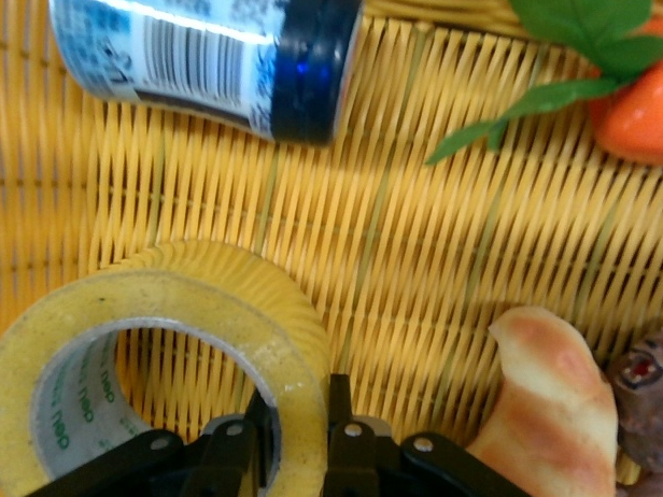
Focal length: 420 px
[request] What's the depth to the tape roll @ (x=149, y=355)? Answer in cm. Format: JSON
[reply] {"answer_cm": 19.0}
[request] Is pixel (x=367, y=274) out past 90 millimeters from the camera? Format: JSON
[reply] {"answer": true}
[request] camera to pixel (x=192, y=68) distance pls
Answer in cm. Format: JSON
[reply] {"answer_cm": 11.3}
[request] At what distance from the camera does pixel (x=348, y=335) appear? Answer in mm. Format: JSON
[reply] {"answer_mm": 180}
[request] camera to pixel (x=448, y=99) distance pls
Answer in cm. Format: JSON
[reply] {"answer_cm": 15.4}
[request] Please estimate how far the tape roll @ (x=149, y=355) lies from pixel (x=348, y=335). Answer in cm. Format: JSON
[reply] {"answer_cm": 9.2}
